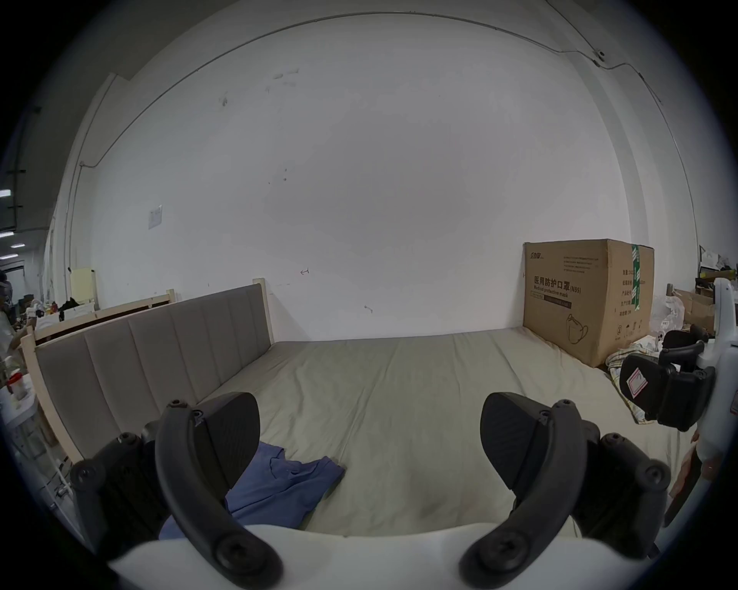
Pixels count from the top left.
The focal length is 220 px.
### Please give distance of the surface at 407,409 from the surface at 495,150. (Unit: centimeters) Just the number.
137

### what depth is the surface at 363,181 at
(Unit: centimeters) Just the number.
105

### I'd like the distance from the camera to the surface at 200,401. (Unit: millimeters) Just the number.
565

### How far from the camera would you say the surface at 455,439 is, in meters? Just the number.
0.42

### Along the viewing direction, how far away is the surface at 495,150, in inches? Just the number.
37

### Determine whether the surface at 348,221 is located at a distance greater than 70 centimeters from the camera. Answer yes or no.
Yes.

